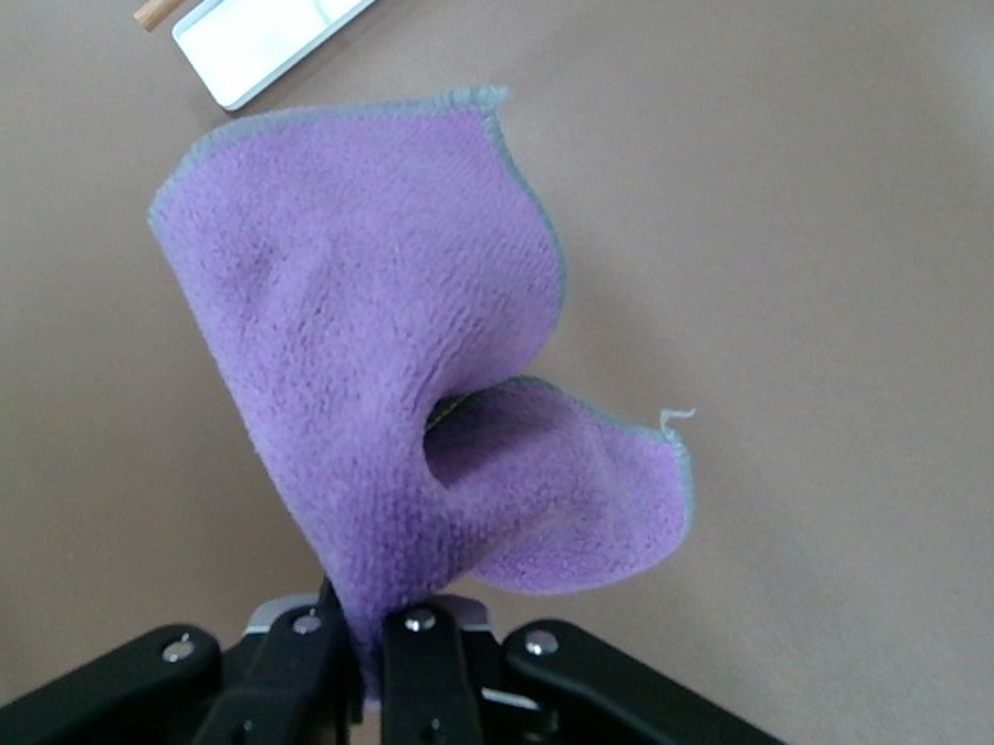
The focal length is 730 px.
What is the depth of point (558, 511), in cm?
15.9
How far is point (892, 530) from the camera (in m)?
0.385
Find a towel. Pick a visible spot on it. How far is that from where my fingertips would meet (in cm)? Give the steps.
Where the fingertips would meet: at (383, 560), depth ≈ 16.4 cm
Towel: at (361, 252), depth ≈ 16.2 cm
Forward = object depth − fingertip depth = 16.2 − 16.4 = -0.2 cm
Right of the fingertips ≈ -0.5 cm
Down from the fingertips ≈ -6.9 cm
Straight-line distance = √(forward² + right² + down²) = √((-0.2)² + (-0.5)² + (-6.9)²) = 6.9 cm
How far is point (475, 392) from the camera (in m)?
0.176
